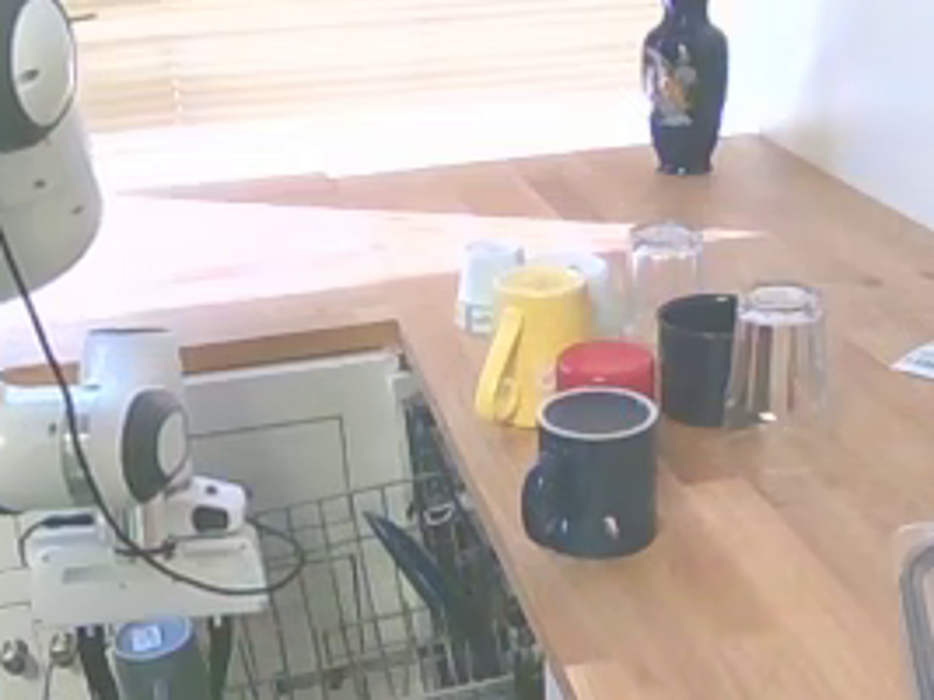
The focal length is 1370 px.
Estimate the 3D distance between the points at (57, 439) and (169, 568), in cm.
19.5
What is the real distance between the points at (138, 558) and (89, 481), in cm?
15.7
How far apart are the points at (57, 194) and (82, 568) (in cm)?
41.0
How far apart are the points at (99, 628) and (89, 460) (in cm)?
22.3
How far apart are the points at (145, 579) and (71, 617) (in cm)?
7.1
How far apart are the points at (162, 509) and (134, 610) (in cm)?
10.4
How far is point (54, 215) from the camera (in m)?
0.87
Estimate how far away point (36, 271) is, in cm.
89.7
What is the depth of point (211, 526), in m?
1.15
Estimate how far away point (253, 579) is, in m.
1.17
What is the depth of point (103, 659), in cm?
118.3
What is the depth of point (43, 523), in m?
1.16
